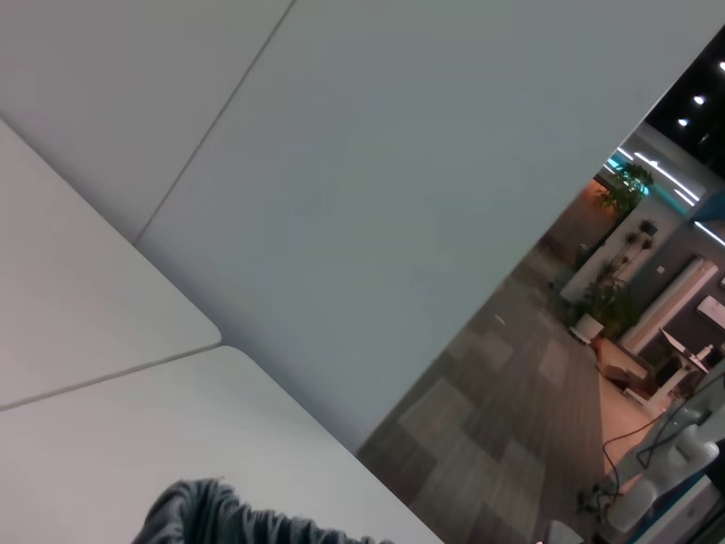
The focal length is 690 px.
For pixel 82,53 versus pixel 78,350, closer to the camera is pixel 78,350.
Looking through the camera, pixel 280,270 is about 2.7 feet away.
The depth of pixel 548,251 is 20.6 feet.
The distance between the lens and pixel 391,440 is 7.9 feet.
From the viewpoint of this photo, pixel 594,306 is 20.3 feet away.
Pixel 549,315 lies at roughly 20.6 feet from the camera.
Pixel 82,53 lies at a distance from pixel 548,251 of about 19.0 feet.
